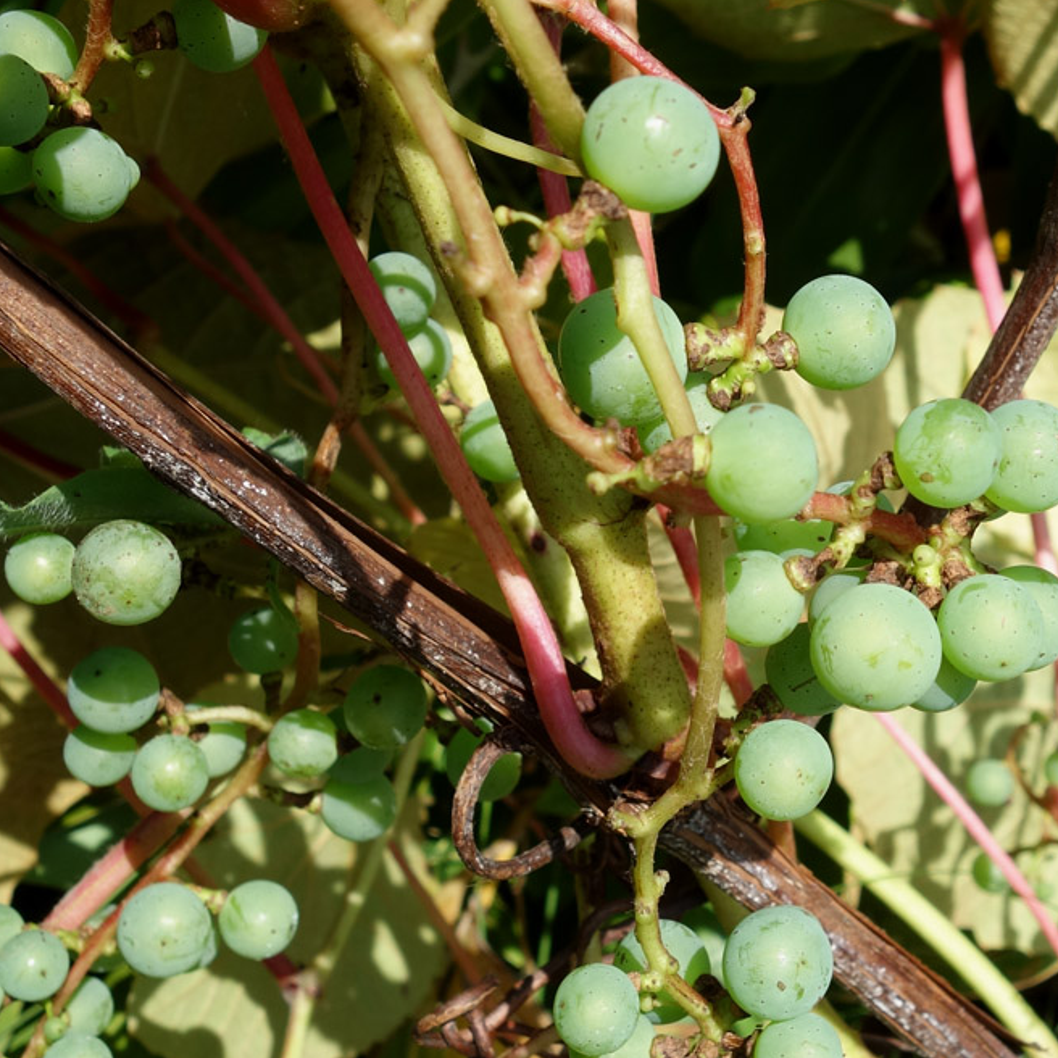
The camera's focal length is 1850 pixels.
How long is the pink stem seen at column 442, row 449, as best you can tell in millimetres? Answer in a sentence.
From one end to the other, the pink stem seen at column 442, row 449 is roughly 63mm.
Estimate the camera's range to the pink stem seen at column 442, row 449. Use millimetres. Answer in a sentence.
The distance from the camera to the pink stem seen at column 442, row 449 comes out to 148mm.
